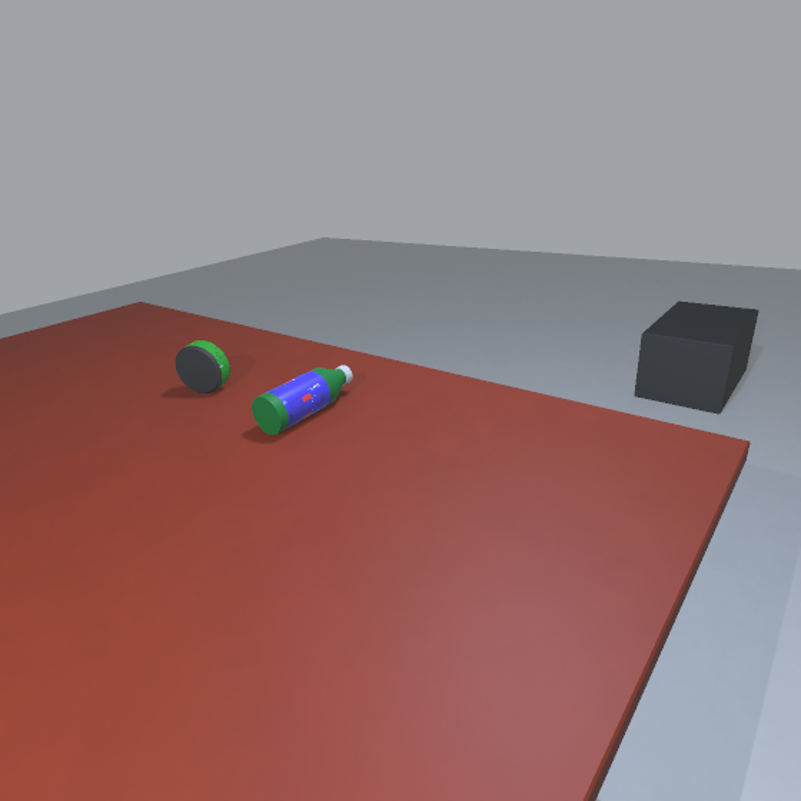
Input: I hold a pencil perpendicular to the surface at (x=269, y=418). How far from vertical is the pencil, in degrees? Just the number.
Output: 90
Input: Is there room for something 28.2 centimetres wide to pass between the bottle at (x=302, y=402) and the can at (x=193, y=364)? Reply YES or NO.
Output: NO
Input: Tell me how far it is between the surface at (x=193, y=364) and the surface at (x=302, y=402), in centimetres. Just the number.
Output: 24.1
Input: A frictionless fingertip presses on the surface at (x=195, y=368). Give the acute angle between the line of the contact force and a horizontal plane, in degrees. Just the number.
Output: 0
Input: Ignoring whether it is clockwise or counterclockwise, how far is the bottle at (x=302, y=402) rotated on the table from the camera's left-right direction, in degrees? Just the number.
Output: 54
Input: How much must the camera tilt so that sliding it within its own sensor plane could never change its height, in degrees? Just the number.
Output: 65
